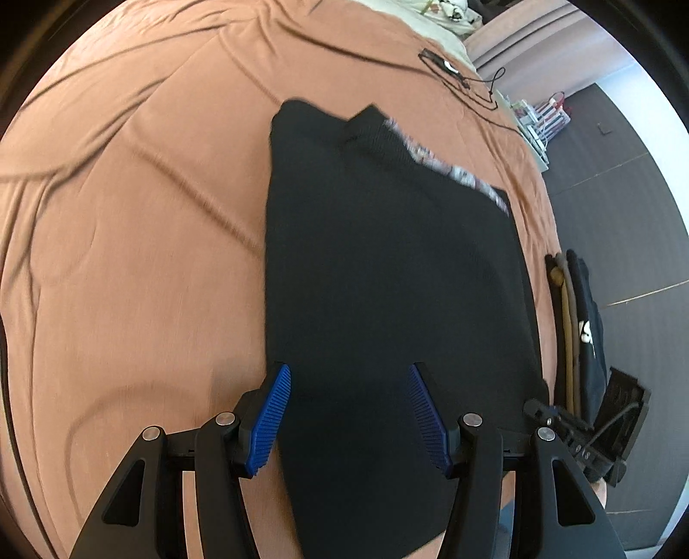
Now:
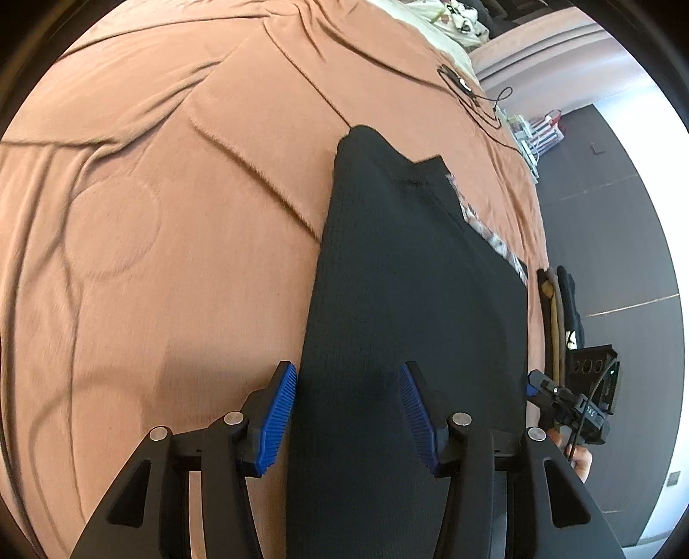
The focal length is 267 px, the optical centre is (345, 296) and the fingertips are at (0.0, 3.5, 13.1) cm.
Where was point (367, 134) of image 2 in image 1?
[296, 107]
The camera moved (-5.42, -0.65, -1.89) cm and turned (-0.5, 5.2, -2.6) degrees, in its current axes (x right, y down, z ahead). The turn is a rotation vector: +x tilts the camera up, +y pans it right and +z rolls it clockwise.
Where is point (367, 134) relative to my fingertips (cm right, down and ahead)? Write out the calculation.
Same point in image 1: (296, 107)
Lens distortion: too large to triangulate
Estimated depth ~ 17.4 cm
Right of the camera ~ 1.6 cm
Down from the camera ~ -12.2 cm
Offset = (right, down, depth) - fingertips = (1.6, -12.2, 17.4) - (0.0, 3.5, 13.1) = (1.6, -15.7, 4.3) cm
Between the fingers? no
